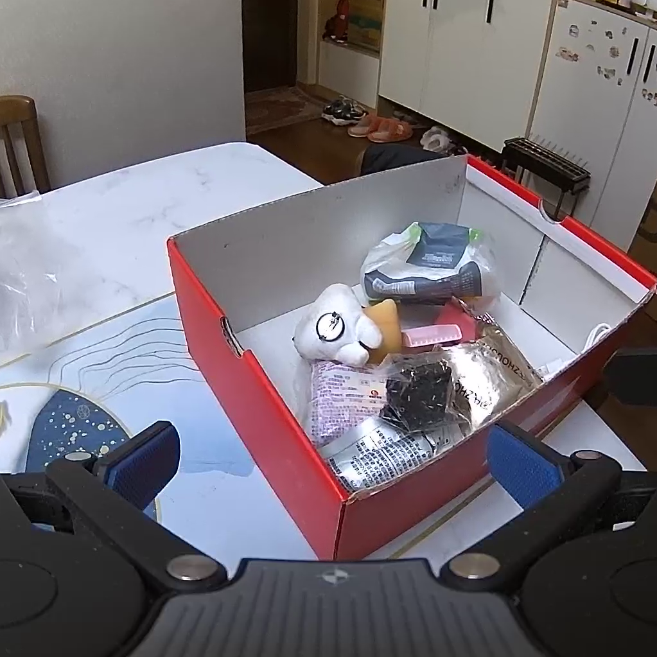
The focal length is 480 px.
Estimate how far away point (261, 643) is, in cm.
4.5
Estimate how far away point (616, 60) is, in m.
1.37
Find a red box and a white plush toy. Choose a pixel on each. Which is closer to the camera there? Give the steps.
Red box: pixel (248, 272), depth: about 35.4 cm
White plush toy: pixel (333, 330), depth: about 30.6 cm
Compare the depths: 30.6 < 35.4
Closer: white plush toy
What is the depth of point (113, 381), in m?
0.34
